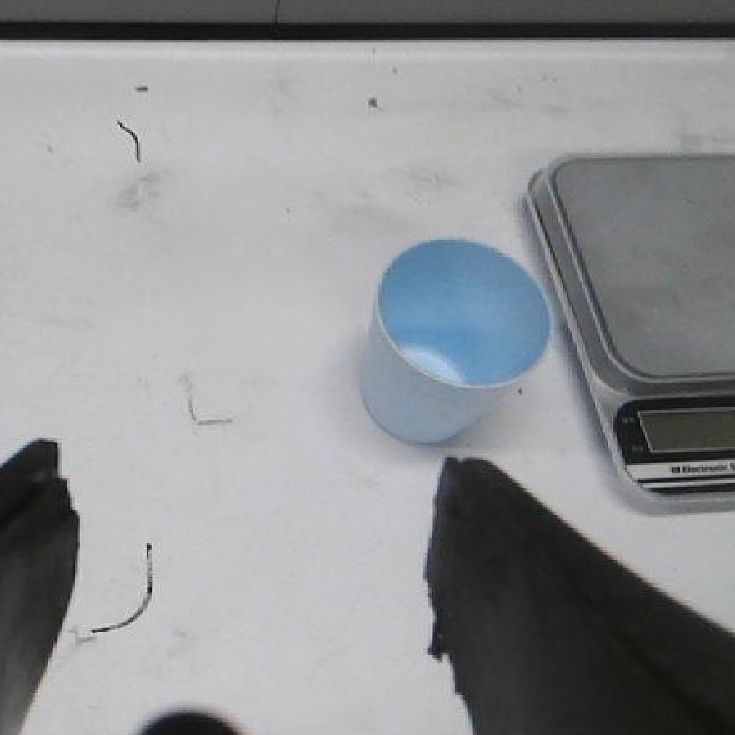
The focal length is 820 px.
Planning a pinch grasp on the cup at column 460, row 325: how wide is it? About 9.7 cm across.
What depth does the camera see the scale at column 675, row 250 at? About 43.0 cm.
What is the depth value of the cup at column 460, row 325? Around 40.8 cm.
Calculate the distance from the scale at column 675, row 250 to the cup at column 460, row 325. The distance is about 12.5 cm.
